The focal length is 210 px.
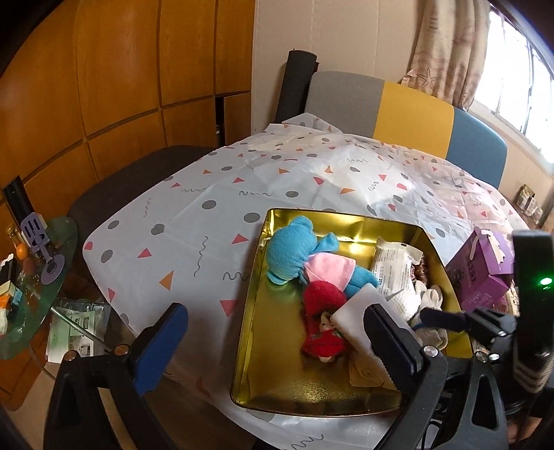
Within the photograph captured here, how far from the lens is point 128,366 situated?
0.057m

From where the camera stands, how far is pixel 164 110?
748 millimetres

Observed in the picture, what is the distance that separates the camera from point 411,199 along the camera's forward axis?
0.493 m

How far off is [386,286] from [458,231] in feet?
1.224

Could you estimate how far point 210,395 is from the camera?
179 mm

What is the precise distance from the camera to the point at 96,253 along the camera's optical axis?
313mm

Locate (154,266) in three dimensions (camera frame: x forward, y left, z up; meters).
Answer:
(0.302, 0.194, -0.038)

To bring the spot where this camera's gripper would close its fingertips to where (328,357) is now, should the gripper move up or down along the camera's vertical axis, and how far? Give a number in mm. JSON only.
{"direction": "down", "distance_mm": 78}

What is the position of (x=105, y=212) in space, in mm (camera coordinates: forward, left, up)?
(413, 433, 77)

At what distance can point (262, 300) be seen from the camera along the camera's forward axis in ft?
0.878

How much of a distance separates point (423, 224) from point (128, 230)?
2.144ft

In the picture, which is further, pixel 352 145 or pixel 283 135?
pixel 283 135

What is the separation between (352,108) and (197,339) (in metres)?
1.093

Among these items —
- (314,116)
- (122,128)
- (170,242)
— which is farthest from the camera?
(314,116)

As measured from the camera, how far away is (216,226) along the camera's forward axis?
0.377 metres

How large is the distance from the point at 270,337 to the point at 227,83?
136.4 cm

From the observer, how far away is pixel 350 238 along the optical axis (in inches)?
14.01

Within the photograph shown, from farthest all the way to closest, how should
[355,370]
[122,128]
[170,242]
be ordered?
[122,128] → [170,242] → [355,370]

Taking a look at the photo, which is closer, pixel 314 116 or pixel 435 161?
pixel 435 161

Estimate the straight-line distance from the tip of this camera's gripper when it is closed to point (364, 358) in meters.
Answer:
0.126

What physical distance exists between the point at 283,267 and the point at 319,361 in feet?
0.401

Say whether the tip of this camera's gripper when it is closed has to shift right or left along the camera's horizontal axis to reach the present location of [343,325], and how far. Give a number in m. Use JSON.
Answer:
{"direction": "right", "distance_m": 0.063}

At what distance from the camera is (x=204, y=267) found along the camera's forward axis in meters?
0.307

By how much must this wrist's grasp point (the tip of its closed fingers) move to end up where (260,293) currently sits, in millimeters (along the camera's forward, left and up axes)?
(145, 19, -33)

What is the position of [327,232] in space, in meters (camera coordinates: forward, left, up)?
(0.355, -0.088, 0.016)

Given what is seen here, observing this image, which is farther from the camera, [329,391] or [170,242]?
[170,242]

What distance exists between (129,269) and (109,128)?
0.676 meters
